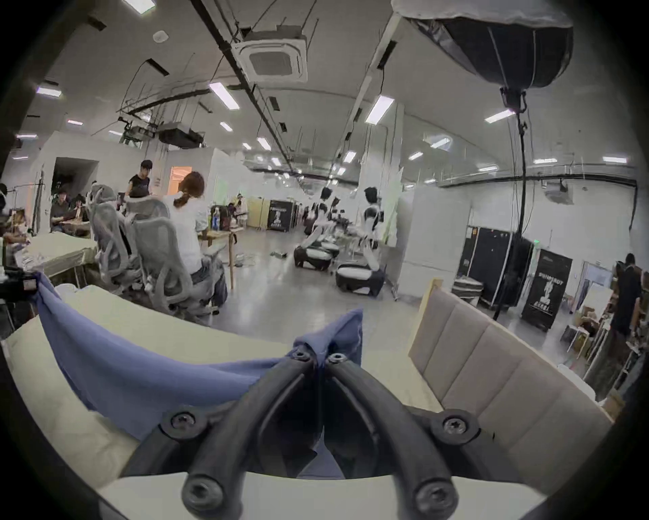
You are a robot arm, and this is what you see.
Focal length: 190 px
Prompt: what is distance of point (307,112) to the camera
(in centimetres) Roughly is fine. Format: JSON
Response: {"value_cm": 514}

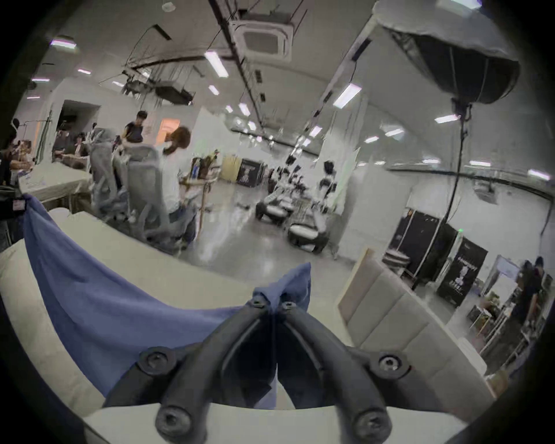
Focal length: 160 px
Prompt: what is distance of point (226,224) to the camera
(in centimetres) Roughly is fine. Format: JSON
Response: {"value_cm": 279}

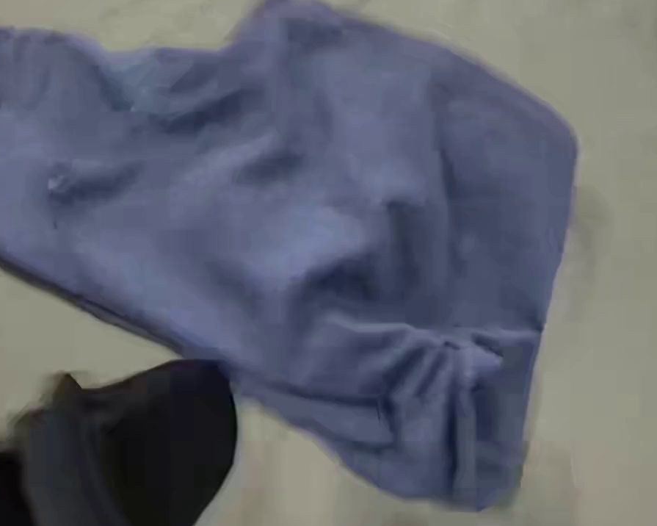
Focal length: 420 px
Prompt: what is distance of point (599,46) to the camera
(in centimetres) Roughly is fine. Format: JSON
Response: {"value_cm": 25}

